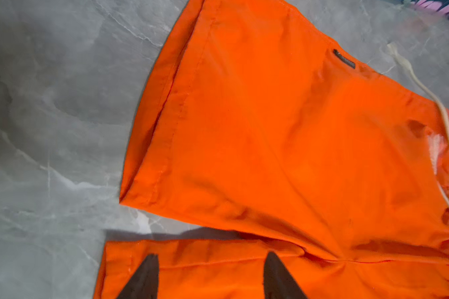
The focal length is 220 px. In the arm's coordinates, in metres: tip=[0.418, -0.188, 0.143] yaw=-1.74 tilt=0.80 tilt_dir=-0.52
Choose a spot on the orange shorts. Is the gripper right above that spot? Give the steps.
Orange shorts: pixel (282, 146)
Where the gripper would land: (163, 233)
Error right in the picture ~ 0.134 m
Error up in the picture ~ 0.088 m
Picture right, in the arm's axes = (cos(yaw), sin(yaw)) = (cos(-1.74), sin(-1.74)) = (-0.168, -0.986)
Picture up, in the arm's axes = (-sin(yaw), cos(yaw)) = (0.986, -0.168)
Move = error right * picture right + error up * picture up = 0.134 * (-0.168, -0.986) + 0.088 * (0.986, -0.168) = (0.064, -0.147) m
Target = tip + move = (0.418, -0.188) + (0.064, -0.147) = (0.482, -0.335) m
Length of the move = sqrt(0.064**2 + (-0.147)**2) = 0.160 m
Lined up (within 0.02 m)? 0.160 >= 0.02, so no
